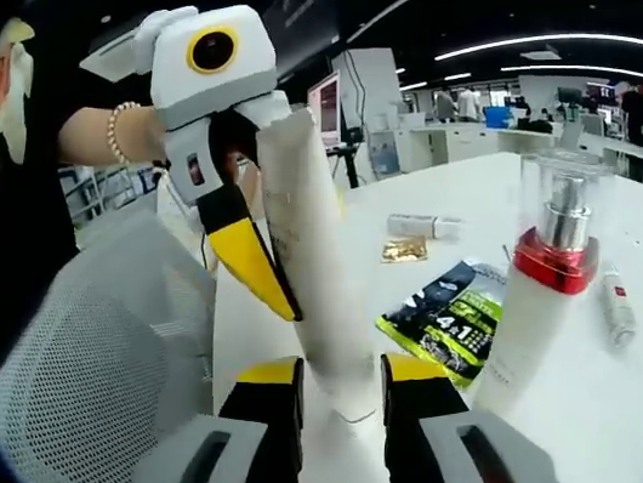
Input: When shrinking the frame from the right edge only, which survives the crop longest, the white tube @ (299, 188) or the bottle @ (557, 274)?
Output: the white tube
Input: If the image were flipped left-to-right, on which side of the bottle @ (557, 274) would the white tube @ (299, 188) be, left or right?
Output: right
Input: Ranked by vertical place in the image, with rank 1 nearest the top edge, which of the white tube @ (299, 188) or the bottle @ (557, 274) has the lower-numbered rank?
Output: the white tube
